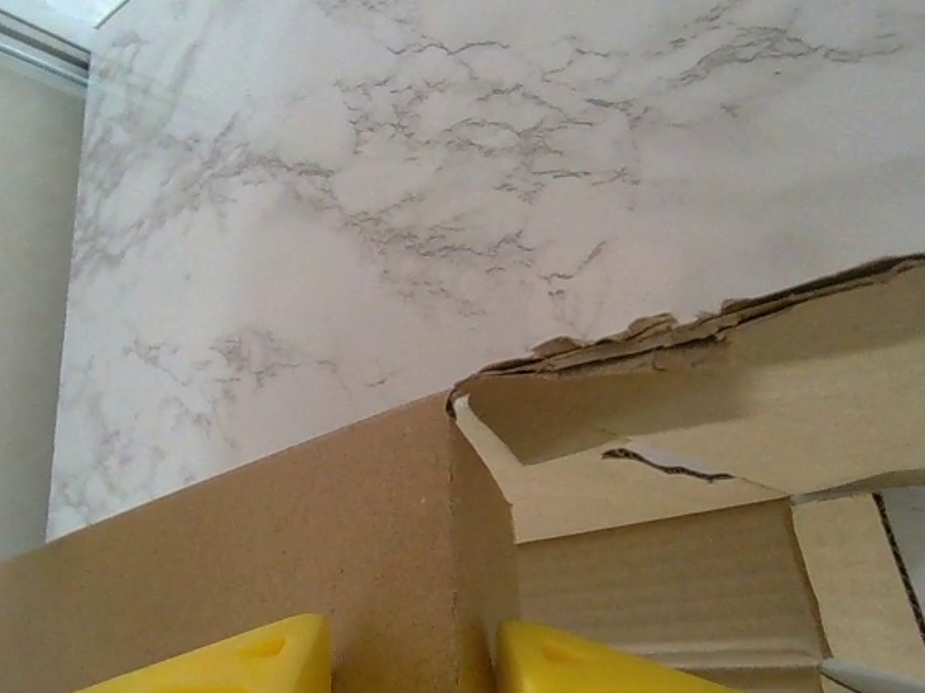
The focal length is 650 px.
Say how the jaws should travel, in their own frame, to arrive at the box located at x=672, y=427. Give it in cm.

right 4.7 centimetres; up 1.7 centimetres; forward 3.7 centimetres

